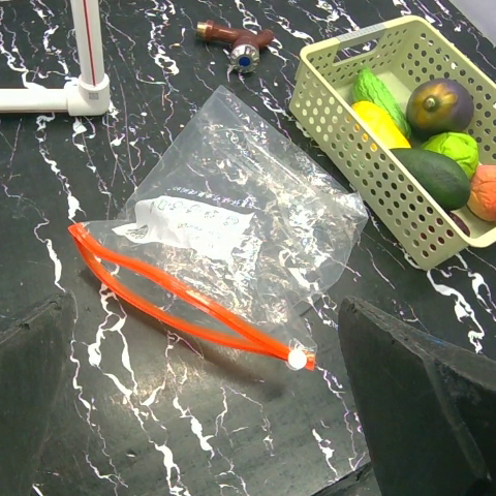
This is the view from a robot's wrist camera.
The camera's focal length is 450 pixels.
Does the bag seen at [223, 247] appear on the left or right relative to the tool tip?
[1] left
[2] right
[2] right
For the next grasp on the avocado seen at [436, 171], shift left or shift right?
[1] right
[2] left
[1] right
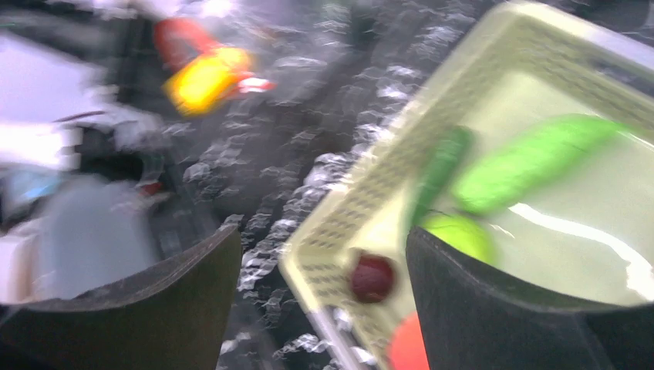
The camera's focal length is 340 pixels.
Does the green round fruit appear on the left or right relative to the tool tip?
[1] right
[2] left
[1] right
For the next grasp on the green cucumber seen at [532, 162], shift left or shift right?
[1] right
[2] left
[1] right
